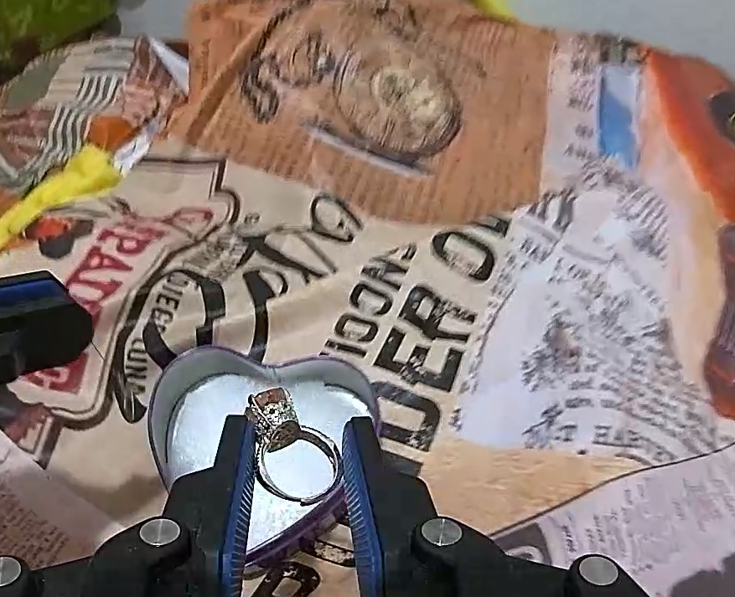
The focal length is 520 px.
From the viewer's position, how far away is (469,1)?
43.10 inches

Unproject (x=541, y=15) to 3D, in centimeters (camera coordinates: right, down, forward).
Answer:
(45.2, -68.8, 108.9)

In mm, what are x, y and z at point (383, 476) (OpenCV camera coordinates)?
(4, 34, 96)

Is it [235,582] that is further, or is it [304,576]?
[304,576]

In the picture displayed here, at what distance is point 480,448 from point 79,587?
197 millimetres

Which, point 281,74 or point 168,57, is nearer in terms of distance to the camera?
point 281,74

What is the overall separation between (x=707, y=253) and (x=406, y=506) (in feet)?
1.234

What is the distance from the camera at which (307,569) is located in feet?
0.642

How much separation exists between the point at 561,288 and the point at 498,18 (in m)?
0.458

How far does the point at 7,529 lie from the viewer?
0.183m

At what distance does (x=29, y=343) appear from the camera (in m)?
0.106

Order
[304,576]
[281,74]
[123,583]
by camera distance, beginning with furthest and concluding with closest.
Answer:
[281,74], [304,576], [123,583]

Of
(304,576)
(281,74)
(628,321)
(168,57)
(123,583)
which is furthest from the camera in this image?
(168,57)

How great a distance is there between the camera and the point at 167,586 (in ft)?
0.211

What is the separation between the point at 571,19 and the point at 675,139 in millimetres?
797

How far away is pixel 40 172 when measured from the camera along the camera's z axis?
69.9 cm

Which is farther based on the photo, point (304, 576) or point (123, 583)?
point (304, 576)

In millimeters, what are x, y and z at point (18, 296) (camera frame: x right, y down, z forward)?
(-91, -1, 113)

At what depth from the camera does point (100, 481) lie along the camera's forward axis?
0.716ft

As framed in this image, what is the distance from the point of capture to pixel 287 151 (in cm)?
43.6

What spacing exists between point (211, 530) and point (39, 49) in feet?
4.128

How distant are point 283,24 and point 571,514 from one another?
1.547 ft

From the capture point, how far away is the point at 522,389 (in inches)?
9.86
